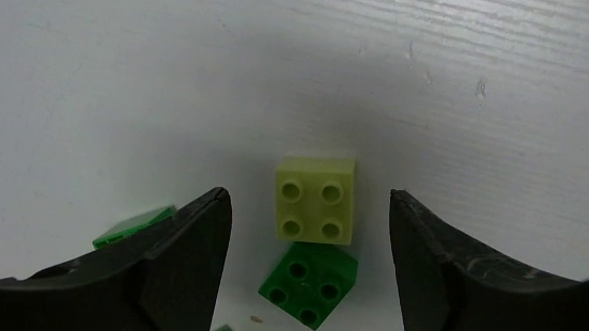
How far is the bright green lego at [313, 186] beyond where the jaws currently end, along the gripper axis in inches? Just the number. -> 0.5
